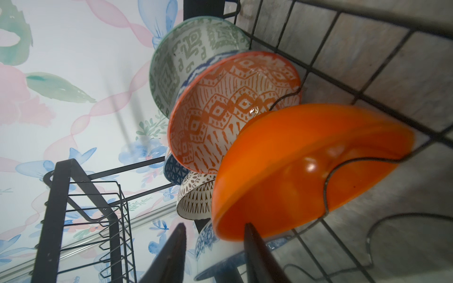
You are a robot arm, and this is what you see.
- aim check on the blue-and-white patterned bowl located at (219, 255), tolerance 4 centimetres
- no
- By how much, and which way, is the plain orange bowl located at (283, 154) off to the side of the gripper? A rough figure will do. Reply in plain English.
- To line the gripper up with the plain orange bowl located at (283, 154), it needs to move 3 centimetres to the right.
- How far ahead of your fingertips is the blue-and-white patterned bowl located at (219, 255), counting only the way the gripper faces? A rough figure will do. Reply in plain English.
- Moving straight along its axis, the tool tip reaches the level of the blue-and-white patterned bowl located at (219, 255) after 2 centimetres.
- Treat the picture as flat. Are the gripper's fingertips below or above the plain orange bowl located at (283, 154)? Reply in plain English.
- The gripper's fingertips appear below the plain orange bowl located at (283, 154) in the picture.
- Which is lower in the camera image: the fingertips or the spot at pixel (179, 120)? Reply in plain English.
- In the camera image, the fingertips appear lower than the spot at pixel (179, 120).
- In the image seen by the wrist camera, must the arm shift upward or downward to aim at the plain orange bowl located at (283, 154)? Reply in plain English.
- Pointing the TCP at the plain orange bowl located at (283, 154) means moving it in the image up.
